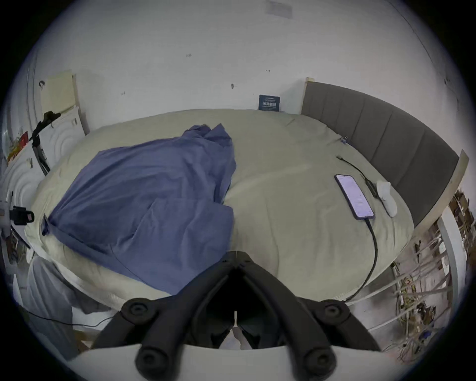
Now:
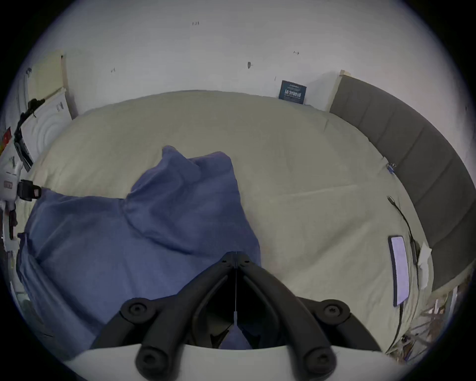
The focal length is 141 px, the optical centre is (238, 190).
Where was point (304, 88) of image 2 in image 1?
[278, 98]
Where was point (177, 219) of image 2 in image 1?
[197, 161]
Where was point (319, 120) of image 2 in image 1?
[286, 120]
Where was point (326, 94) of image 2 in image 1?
[297, 100]
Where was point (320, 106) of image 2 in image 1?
[293, 110]
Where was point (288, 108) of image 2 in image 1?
[264, 115]
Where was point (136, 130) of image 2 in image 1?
[160, 134]
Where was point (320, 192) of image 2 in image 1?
[271, 151]
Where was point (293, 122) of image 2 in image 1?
[262, 123]
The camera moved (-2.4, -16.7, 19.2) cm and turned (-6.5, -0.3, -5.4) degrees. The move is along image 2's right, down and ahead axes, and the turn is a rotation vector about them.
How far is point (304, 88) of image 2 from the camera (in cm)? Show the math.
Same point in image 1: (278, 98)
Lens distortion: too large to triangulate
Depth ≈ 70.5 cm
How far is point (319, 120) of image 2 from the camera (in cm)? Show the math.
Same point in image 1: (286, 120)
Lens distortion: too large to triangulate
Depth ≈ 49.9 cm
